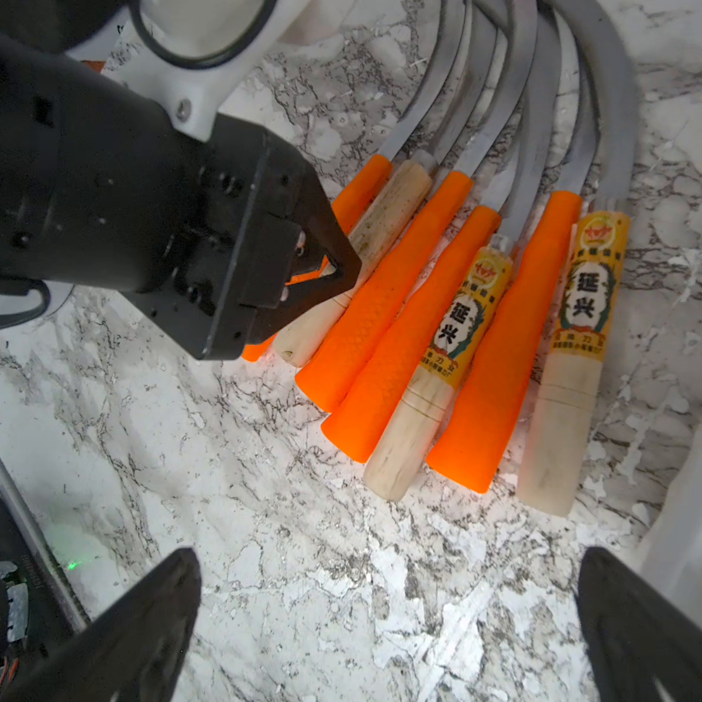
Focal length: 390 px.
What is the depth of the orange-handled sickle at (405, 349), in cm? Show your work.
Physical span ≈ 14.4 cm
Edge pixels: (340, 448), (497, 213)
Span in pixels = √((497 − 340)² + (448 − 213)²) = 283 px
Depth = focal length × physical span ÷ span in pixels = 390 × 14.4 ÷ 283 = 19.8 cm
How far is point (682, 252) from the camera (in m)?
0.18
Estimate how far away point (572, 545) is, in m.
0.18
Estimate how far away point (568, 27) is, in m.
0.21
